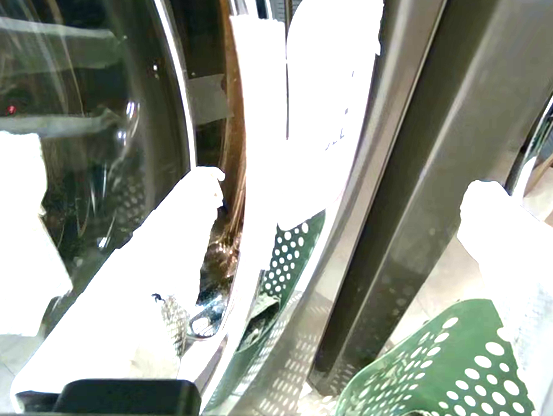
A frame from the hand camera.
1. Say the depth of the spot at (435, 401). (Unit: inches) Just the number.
19.3
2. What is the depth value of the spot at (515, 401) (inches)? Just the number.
16.1
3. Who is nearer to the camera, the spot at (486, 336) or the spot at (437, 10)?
spot at (437, 10)
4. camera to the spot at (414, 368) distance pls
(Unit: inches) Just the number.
18.4
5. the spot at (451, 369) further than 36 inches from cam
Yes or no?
no
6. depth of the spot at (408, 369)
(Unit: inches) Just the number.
18.1
